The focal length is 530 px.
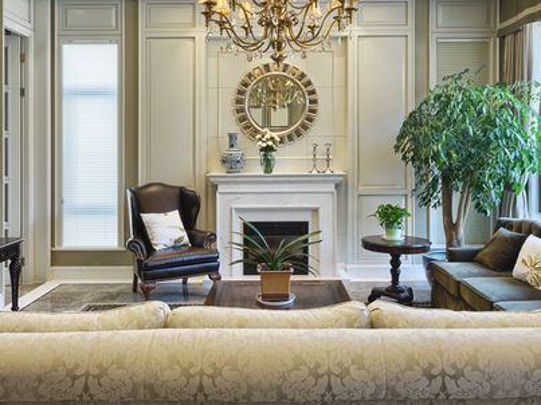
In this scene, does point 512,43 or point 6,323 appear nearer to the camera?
point 6,323

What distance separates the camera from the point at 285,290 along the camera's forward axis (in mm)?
3204

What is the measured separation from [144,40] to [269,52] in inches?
51.4

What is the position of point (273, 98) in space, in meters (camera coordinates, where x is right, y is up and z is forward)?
(0.03, 1.10, 5.47)

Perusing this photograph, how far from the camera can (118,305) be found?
4659 millimetres

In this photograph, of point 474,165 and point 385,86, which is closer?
point 474,165

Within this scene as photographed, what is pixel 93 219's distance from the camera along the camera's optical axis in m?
5.58

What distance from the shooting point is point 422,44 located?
5.40 meters

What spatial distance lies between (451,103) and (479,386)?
3.61 metres

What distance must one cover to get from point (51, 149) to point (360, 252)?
336cm

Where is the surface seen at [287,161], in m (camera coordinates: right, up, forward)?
(0.18, 0.44, 5.55)

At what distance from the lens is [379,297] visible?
15.4 ft

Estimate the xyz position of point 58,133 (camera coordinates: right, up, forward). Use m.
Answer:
(-2.19, 0.72, 5.45)

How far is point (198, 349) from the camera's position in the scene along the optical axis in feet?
4.36

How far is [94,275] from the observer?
559cm

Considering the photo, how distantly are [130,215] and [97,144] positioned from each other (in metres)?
1.03

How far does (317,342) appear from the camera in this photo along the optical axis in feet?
4.40

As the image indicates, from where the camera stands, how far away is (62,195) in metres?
5.52

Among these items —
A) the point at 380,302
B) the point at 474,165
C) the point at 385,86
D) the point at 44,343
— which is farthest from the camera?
the point at 385,86

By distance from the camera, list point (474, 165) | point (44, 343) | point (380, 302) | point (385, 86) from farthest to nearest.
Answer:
point (385, 86)
point (474, 165)
point (380, 302)
point (44, 343)

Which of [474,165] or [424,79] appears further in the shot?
[424,79]

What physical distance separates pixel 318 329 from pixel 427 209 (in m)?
4.15

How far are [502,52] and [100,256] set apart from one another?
4.66m
